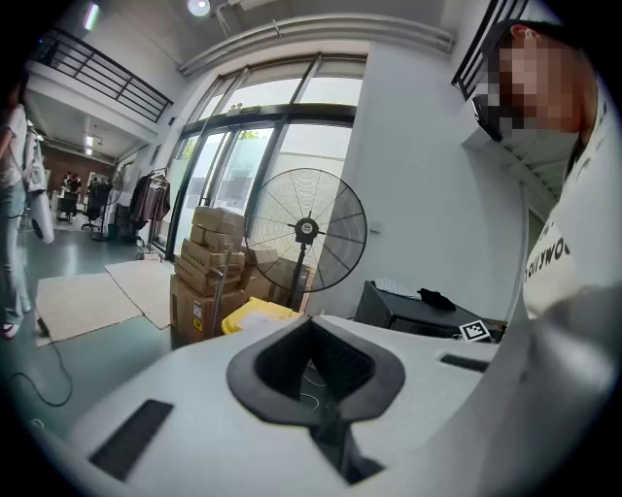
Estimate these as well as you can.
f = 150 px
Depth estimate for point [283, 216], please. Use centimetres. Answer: 91.9 centimetres
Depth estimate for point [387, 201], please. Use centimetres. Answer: 112.4 centimetres
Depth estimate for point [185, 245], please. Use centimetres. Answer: 89.6 centimetres
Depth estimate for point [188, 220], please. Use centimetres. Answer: 199.8 centimetres
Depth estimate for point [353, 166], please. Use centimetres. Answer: 117.2 centimetres
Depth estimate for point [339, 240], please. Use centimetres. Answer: 95.5 centimetres
